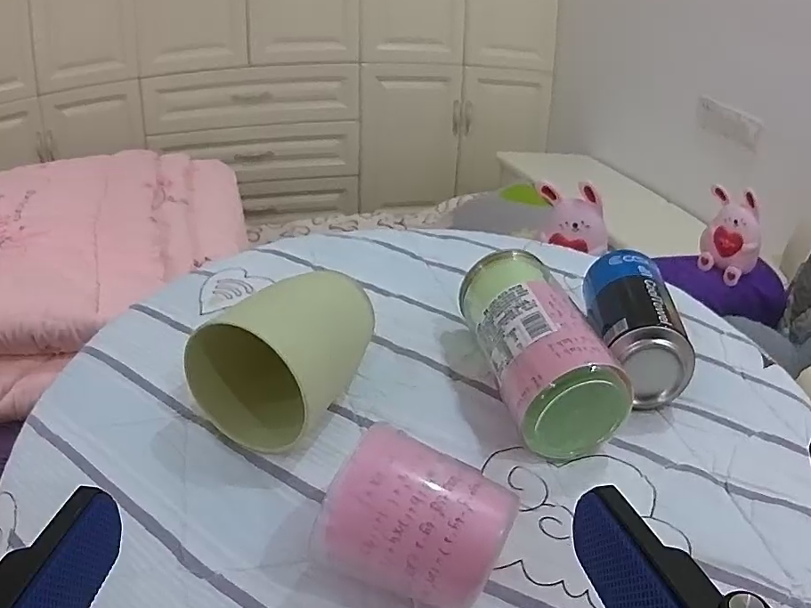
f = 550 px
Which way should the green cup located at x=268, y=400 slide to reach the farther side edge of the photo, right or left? right
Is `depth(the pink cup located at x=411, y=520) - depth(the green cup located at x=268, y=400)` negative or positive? negative
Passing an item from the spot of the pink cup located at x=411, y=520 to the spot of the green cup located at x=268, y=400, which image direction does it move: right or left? left
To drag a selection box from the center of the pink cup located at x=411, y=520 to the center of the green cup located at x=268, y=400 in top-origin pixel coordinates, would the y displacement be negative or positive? negative
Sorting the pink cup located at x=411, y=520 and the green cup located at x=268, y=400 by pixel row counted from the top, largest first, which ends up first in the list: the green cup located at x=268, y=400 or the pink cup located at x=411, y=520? the pink cup
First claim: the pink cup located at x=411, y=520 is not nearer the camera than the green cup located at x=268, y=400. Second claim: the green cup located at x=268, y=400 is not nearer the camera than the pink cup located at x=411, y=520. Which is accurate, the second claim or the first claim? the second claim
